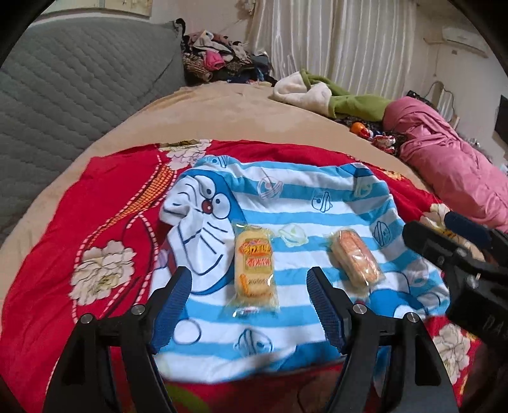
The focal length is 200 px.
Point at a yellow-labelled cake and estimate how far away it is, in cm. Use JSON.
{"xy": [255, 270], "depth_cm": 18.3}
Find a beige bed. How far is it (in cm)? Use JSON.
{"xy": [222, 118], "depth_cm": 56.7}
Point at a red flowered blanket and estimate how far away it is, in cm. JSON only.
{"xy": [105, 203], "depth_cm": 24.8}
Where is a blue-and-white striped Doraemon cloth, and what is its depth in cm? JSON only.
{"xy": [302, 203], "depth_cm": 28.5}
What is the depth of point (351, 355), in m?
0.048
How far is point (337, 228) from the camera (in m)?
0.263
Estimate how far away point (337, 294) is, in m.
0.086
